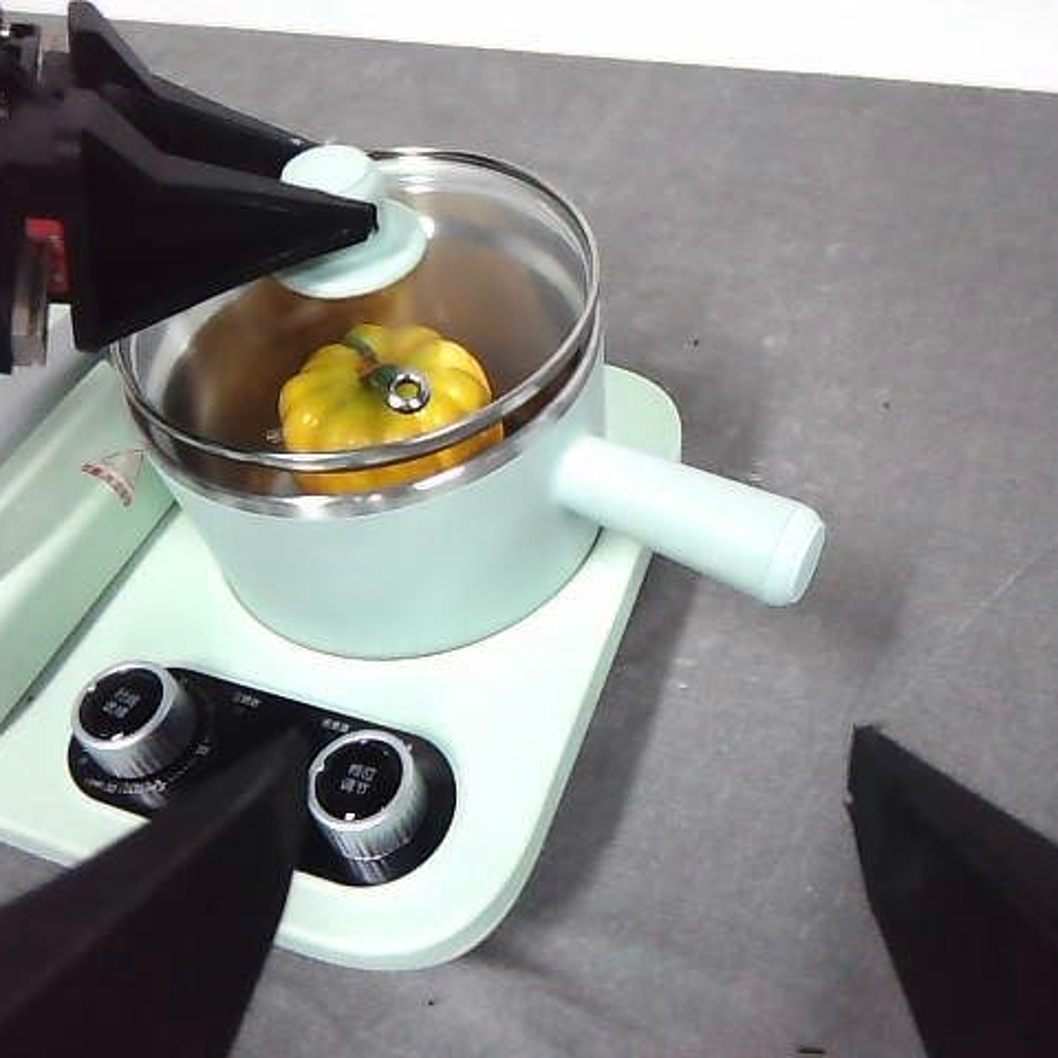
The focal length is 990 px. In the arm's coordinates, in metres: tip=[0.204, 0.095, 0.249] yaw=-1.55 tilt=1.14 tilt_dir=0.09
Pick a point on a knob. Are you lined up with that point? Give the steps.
Knob: at (133, 717)
Spot straight below the gripper: below the picture
Error right in the picture: about -0.160 m
Error up in the picture: about 0.107 m
Picture right, in the arm's axes = (cos(yaw), sin(yaw)) = (cos(-1.55), sin(-1.55)) = (0.021, -1.000)
Picture up, in the arm's axes = (-sin(yaw), cos(yaw)) = (1.000, 0.021)
Move = error right * picture right + error up * picture up = -0.160 * (0.021, -1.000) + 0.107 * (1.000, 0.021) = (0.104, 0.162) m
New position = tip + move = (0.204, 0.095) + (0.104, 0.162) = (0.308, 0.257) m
Distance to move = sqrt(0.104^2 + 0.162^2) = 0.193 m
Lined up (within 0.02 m)? 0.193 >= 0.02, so no
